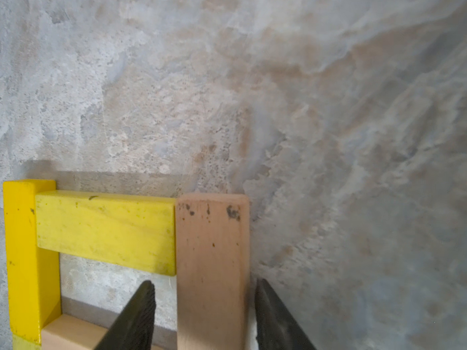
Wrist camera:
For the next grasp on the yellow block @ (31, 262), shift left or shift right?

Left

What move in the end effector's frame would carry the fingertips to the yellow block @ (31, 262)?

Left 4.0 in, down 0.8 in, forward 1.2 in

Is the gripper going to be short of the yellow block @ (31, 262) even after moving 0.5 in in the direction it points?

Yes

